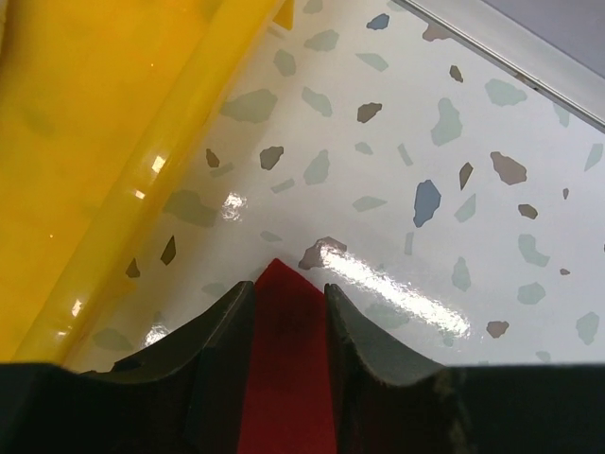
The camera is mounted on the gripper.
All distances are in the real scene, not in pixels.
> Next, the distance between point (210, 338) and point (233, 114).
about 0.107 m
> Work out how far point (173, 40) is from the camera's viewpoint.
about 0.157 m
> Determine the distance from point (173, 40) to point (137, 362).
about 0.139 m
